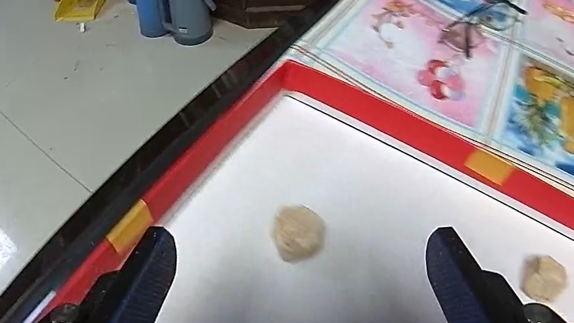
How far into the scene is the white tray, counting from the camera? I need it in cm. Digits only.
=> 23.0
How far into the scene is the tan fruit, counting from the camera? I need it in cm. Digits only.
=> 17.8
Width of the tan fruit please. I need it in cm. Digits only.
=> 2.5
